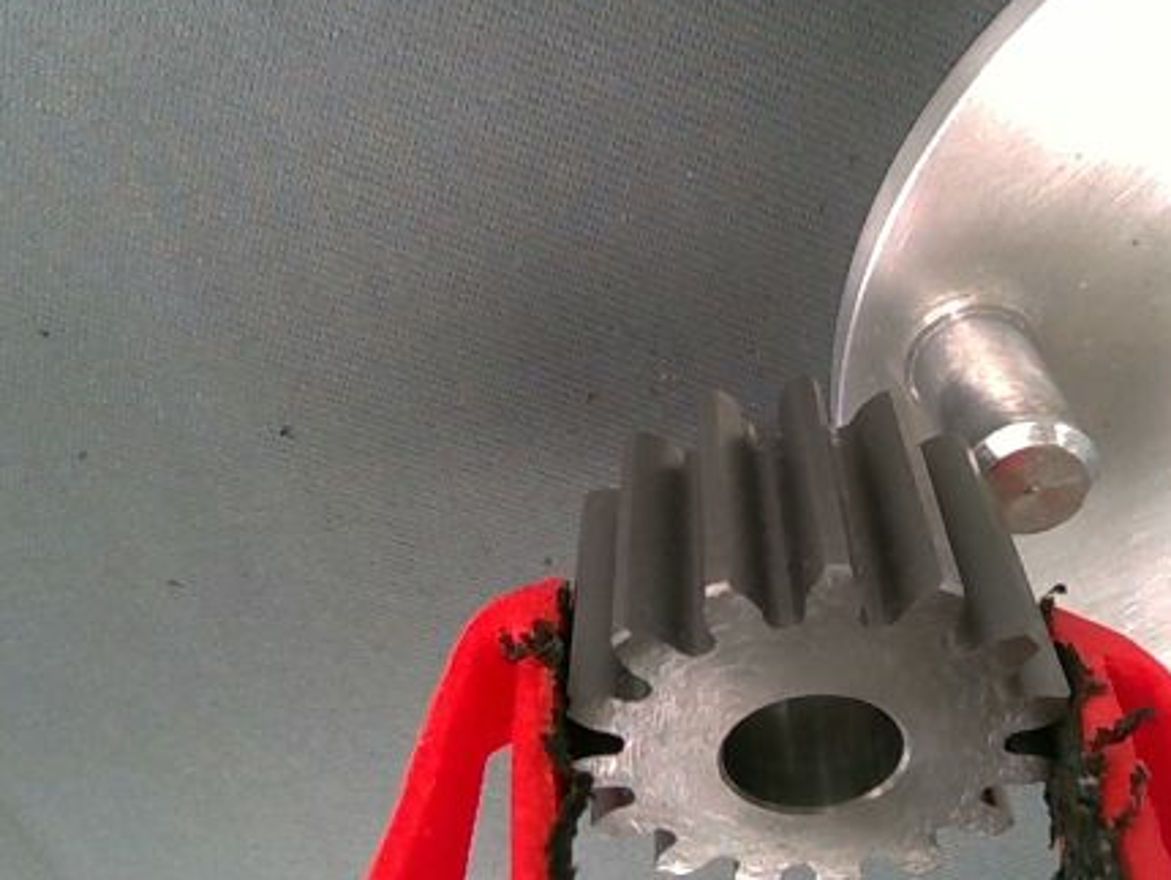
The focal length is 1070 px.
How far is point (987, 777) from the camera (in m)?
0.086
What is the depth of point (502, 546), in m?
0.155
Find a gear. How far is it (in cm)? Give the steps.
Position in the image: (812, 647)
Opposite edges: (571, 674), (1034, 604)
Apparent span = sqrt((1034 - 571)^2 + (674 - 604)^2) = 468 px
True span ≈ 3.5 cm
Distance from the camera = focal length * true span / apparent span = 1070 * 3.5 / 468 = 8.0 cm
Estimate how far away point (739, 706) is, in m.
0.080
